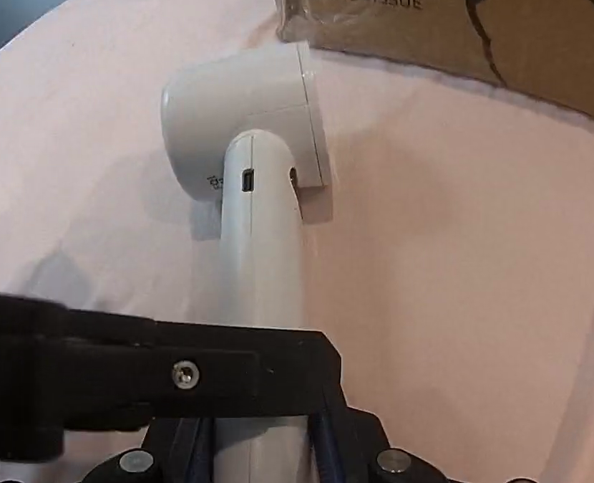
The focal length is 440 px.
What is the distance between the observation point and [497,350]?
13.7cm

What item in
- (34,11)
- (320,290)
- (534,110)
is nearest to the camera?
(320,290)

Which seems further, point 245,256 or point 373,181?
point 373,181

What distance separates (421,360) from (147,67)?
0.265m

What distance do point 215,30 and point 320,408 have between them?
0.976 ft

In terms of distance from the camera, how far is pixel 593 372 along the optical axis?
12.5 cm

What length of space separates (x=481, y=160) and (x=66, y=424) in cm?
18.8

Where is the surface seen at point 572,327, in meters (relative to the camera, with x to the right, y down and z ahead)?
(0.102, 0.030, 0.136)

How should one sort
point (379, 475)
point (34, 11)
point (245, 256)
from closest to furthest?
point (379, 475), point (245, 256), point (34, 11)

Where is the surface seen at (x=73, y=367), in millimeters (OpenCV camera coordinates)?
(-34, 19, 59)

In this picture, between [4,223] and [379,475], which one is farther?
[4,223]

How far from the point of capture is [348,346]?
14.6cm

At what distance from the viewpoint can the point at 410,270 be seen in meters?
0.160

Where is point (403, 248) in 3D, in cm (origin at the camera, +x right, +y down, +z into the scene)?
(4.1, 0.2, 16.6)

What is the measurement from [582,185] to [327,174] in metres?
0.119

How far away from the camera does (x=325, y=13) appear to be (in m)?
0.226

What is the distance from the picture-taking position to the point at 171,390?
70mm

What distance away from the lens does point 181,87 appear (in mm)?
154

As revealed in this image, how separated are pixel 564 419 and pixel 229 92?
162 mm

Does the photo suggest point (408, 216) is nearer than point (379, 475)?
No

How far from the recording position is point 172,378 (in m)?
0.071

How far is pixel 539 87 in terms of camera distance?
0.192 metres

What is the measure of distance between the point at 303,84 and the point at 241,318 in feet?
0.271
